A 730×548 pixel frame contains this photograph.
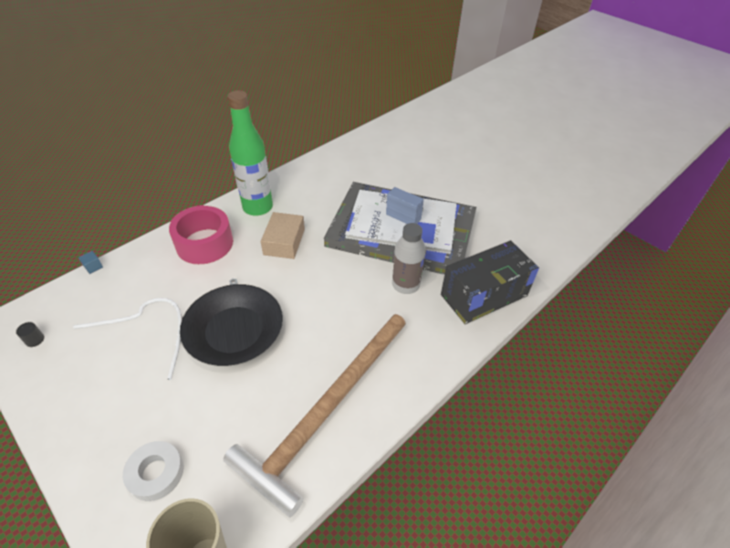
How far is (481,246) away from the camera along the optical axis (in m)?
0.906

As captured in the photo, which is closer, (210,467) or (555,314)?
(210,467)

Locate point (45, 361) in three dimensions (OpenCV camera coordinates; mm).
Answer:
(-470, 128, 727)

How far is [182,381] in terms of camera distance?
710mm

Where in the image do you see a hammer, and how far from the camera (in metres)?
(307, 427), 0.640 metres

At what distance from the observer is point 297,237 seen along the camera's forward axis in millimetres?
879

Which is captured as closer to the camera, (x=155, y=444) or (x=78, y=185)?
(x=155, y=444)

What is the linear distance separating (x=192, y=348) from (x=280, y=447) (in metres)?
0.210

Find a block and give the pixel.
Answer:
(90,262)

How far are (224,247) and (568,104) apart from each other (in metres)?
0.936

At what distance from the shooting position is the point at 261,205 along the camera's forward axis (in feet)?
3.068

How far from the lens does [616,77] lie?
1.357 meters

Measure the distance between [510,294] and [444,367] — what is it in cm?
16.6

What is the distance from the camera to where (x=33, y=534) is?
1.225 m

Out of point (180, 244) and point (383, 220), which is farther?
point (383, 220)

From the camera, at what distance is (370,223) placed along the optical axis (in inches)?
35.13

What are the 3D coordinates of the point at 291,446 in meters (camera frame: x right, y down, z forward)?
(-0.093, 0.217, 0.624)

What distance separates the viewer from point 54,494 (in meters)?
0.603

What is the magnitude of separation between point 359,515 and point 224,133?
1.870 meters
